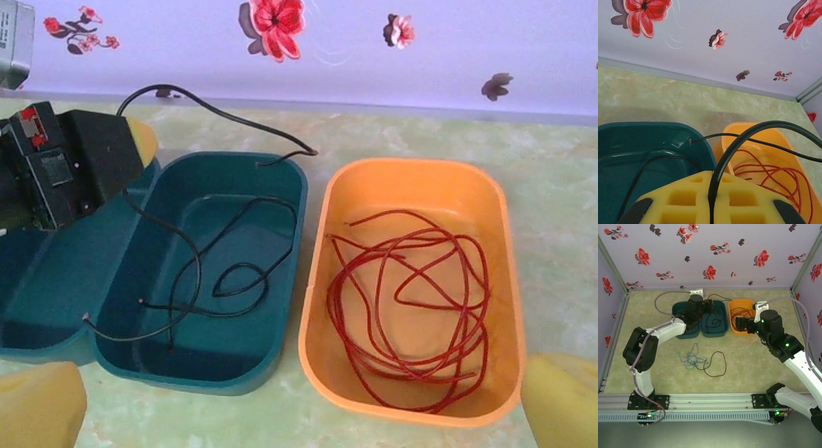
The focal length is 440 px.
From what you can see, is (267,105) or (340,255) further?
(267,105)

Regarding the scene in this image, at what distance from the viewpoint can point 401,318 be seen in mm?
407

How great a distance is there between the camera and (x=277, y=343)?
0.34m

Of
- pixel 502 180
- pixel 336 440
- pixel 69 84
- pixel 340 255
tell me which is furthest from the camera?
pixel 69 84

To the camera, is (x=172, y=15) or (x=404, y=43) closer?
(x=404, y=43)

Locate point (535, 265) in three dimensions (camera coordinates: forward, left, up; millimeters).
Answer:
(426, -228, -40)

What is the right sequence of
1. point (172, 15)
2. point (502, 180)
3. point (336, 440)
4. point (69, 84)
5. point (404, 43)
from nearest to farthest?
point (336, 440) → point (502, 180) → point (404, 43) → point (172, 15) → point (69, 84)

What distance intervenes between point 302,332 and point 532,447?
0.19 meters

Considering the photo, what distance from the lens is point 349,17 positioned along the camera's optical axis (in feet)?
1.72

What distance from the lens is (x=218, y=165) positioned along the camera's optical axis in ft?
1.58

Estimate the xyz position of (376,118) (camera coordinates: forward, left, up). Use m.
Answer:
(0.578, -0.102, 0.141)

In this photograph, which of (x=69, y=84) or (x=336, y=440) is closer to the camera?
(x=336, y=440)

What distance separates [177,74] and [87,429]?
487 mm

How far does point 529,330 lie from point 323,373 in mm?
186

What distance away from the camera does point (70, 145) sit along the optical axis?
0.26 m

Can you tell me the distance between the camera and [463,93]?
0.57 m

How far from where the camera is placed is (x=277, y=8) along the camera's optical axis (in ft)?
1.76

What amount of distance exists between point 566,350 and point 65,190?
0.40 metres

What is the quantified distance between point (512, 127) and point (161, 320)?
46.5 centimetres

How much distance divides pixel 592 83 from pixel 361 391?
18.05 inches

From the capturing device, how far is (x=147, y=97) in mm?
689

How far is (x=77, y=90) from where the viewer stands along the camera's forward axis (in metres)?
0.72

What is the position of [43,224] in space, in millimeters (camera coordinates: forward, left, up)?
(245, 144, 0)
